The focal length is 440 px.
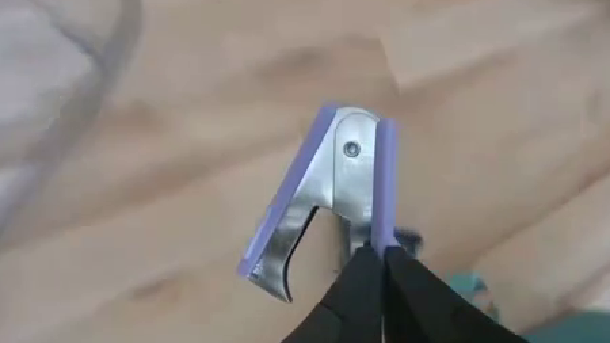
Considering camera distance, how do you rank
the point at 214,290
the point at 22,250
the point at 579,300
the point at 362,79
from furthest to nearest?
the point at 579,300
the point at 362,79
the point at 214,290
the point at 22,250

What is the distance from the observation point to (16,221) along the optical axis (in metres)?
0.227

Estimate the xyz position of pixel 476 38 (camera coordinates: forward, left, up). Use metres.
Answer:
(0.329, -0.131, 0.101)

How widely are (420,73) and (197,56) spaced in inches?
6.02

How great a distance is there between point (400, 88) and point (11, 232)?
9.56 inches

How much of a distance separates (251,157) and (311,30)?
9.1 centimetres

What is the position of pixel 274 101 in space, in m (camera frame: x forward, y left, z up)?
(0.275, 0.018, 0.043)

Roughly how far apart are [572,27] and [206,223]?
13.54 inches

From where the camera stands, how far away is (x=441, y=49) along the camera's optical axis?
318 mm

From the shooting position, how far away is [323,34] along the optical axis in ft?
0.944

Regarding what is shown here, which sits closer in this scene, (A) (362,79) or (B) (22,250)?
(B) (22,250)

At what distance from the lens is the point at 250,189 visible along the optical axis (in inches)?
10.52

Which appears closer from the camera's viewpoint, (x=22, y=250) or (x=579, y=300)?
(x=22, y=250)

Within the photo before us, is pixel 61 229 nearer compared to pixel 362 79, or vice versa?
pixel 61 229

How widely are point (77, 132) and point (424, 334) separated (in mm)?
225

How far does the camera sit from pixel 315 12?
28.6cm

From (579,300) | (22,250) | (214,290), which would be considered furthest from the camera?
(579,300)

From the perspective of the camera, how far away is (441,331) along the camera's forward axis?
63 millimetres

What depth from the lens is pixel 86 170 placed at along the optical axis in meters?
0.239

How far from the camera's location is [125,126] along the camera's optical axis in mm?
246

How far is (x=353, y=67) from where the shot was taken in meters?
0.294

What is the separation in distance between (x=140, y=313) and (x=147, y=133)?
0.099 meters

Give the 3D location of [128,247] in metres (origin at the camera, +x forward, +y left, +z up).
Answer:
(0.244, 0.095, -0.042)
